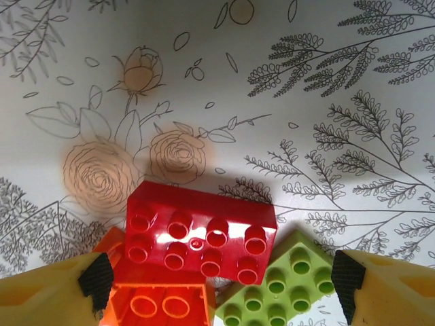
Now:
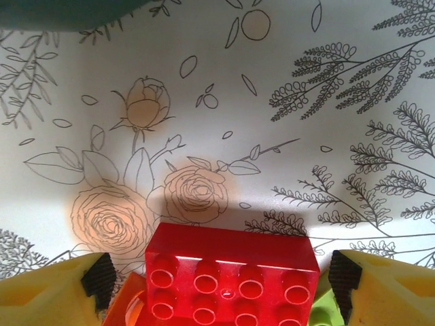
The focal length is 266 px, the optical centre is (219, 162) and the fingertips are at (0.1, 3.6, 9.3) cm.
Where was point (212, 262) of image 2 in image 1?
[185, 214]
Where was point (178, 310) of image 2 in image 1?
[151, 255]
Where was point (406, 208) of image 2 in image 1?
[358, 185]
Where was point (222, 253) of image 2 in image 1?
[195, 208]
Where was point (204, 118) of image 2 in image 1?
[191, 88]
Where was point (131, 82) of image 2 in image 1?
[130, 50]
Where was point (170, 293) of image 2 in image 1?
[146, 239]
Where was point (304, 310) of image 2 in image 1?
[261, 261]
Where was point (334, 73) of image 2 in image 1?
[303, 59]
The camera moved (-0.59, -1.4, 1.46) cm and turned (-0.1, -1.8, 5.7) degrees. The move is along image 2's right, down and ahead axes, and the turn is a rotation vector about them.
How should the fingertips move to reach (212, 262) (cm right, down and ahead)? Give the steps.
Match in image 1: (185, 214)
Lens distortion: small
Without the rotation = (185, 214) rotated by (0.1, 1.8, -5.7) degrees = (199, 216)
Parallax in y = 216 - 262 = -46 px
Pixels from centre = 216 - 162 = 54 px
Depth = (focal length · move down - pixels from centre · move ahead) / parallax = (266 · (-1.4) - 54 · 1.46) / (-46) = (-372.4 - 78.84) / (-46) = -451.24 / (-46) = 9.8 cm
Right of the camera = (x - centre x) · depth / focal length = (212 - 219) · 9.8 / 266 = -0.3 cm
Down from the camera = (y - centre y) · depth / focal length = (262 - 162) · 9.8 / 266 = 3.7 cm
Offset = (right, down, depth) - fingertips = (-0.3, 3.7, 9.8) - (0.1, 3.6, 9.3) = (-0.4, 0.1, 0.5) cm
Would the fingertips close on that exact spot? yes
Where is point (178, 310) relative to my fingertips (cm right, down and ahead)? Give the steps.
Match in image 1: (151, 255)
Lens distortion: small
Without the rotation = (151, 255) rotated by (0.1, 1.8, -5.7) degrees = (169, 260)
Parallax in y = 260 - 310 = -50 px
Pixels from centre = 260 - 162 = 98 px
Depth = (focal length · move down - pixels from centre · move ahead) / parallax = (266 · (-1.4) - 98 · 1.46) / (-50) = (-372.4 - 143.08) / (-50) = -515.48 / (-50) = 10.3 cm
Right of the camera = (x - centre x) · depth / focal length = (178 - 219) · 10.3 / 266 = -1.6 cm
Down from the camera = (y - centre y) · depth / focal length = (310 - 162) · 10.3 / 266 = 5.7 cm
Offset = (right, down, depth) - fingertips = (-1.6, 5.7, 10.3) - (0.1, 3.6, 9.3) = (-1.7, 2.1, 1.0) cm
Would the fingertips close on that exact spot? no
